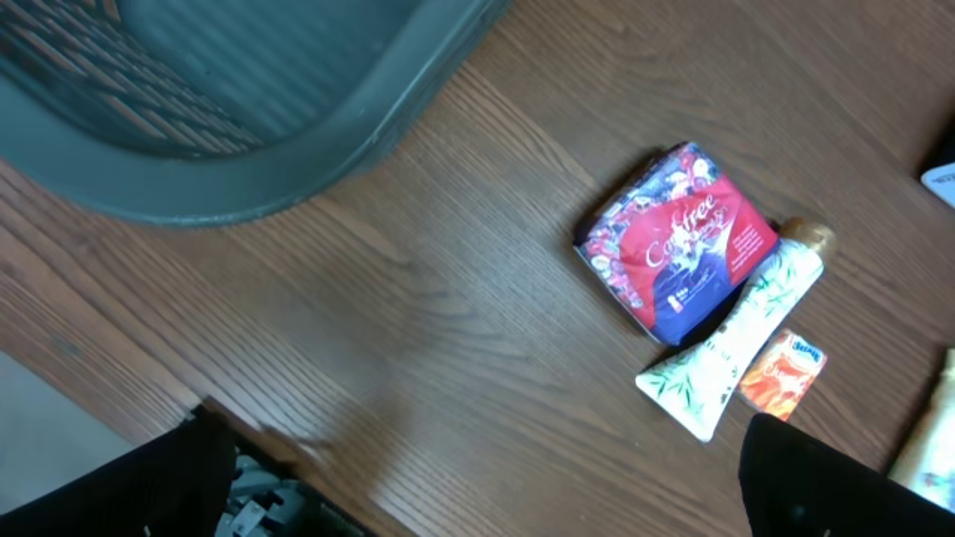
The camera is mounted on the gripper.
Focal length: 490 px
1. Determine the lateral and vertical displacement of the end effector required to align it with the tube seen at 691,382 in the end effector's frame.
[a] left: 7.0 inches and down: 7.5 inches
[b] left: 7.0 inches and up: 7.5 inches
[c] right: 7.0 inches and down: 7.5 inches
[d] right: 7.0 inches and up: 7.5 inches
[c] right: 7.0 inches and down: 7.5 inches
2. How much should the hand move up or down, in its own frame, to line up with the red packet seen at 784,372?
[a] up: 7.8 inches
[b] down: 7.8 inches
[b] down: 7.8 inches
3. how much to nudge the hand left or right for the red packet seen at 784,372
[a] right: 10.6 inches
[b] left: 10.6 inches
[a] right: 10.6 inches
